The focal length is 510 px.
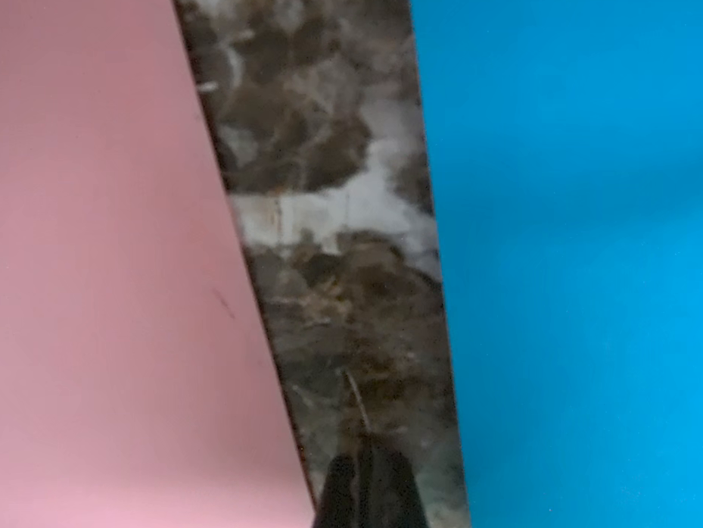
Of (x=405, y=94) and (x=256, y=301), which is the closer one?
(x=405, y=94)

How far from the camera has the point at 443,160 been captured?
7.4cm

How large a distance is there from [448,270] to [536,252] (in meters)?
0.014

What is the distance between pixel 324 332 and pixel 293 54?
4.5cm

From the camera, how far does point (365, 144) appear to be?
7.7 centimetres

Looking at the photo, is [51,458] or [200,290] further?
[51,458]

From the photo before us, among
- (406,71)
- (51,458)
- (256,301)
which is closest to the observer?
(406,71)

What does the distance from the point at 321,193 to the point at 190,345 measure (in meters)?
0.039

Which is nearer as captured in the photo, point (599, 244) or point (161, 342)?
point (599, 244)

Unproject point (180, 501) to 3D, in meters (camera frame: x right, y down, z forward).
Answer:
(-0.036, 0.046, 0.118)

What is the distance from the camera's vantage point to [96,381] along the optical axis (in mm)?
107

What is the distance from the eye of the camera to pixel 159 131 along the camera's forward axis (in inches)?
3.21

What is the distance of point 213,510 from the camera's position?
11.7 cm

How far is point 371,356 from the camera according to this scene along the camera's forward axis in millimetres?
93

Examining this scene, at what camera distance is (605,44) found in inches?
2.43

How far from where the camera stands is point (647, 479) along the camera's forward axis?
0.090 m

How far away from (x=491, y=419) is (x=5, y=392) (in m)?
0.099

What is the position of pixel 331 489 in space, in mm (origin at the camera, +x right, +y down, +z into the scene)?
(-3, 34, 89)

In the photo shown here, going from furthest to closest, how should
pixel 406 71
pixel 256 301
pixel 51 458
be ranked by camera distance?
pixel 51 458 → pixel 256 301 → pixel 406 71

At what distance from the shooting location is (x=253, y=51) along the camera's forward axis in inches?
2.91

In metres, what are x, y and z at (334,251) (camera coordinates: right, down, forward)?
(-0.003, -0.003, 0.086)

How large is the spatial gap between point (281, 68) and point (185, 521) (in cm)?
9.5
